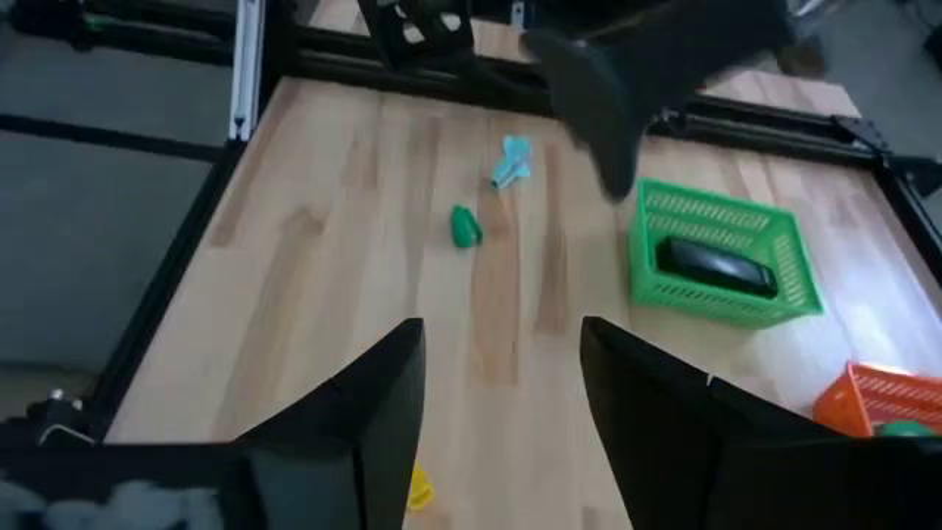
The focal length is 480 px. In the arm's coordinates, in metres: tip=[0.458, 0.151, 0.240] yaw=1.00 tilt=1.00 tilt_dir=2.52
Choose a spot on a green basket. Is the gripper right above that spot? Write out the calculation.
Green basket: at (738, 225)
Spot straight below the gripper: (451, 521)
Gap right in the image ~ 0.269 m
Gap up in the image ~ 0.253 m
Image right, in the arm's axes = (cos(yaw), sin(yaw)) = (cos(1.00), sin(1.00)) = (0.540, 0.841)
Image up, in the arm's axes = (-sin(yaw), cos(yaw)) = (-0.841, 0.540)
Move = gap right * image right + gap up * image up = 0.269 * (0.540, 0.841) + 0.253 * (-0.841, 0.540) = (-0.068, 0.363) m
Target = tip + move = (0.458, 0.151) + (-0.068, 0.363) = (0.390, 0.514) m
Distance to move = sqrt((-0.068)**2 + 0.363**2) = 0.369 m
Lined up (within 0.02 m)? 0.369 >= 0.02, so no
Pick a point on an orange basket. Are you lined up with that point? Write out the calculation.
Orange basket: at (877, 396)
Spot straight below the gripper: (451, 521)
Gap right in the image ~ 0.330 m
Gap up in the image ~ 0.088 m
Image right, in the arm's axes = (cos(yaw), sin(yaw)) = (cos(1.00), sin(1.00)) = (0.540, 0.841)
Image up, in the arm's axes = (-sin(yaw), cos(yaw)) = (-0.841, 0.540)
Move = gap right * image right + gap up * image up = 0.330 * (0.540, 0.841) + 0.088 * (-0.841, 0.540) = (0.104, 0.325) m
Target = tip + move = (0.458, 0.151) + (0.104, 0.325) = (0.562, 0.476) m
Distance to move = sqrt(0.104**2 + 0.325**2) = 0.341 m
Lined up (within 0.02 m)? 0.341 >= 0.02, so no
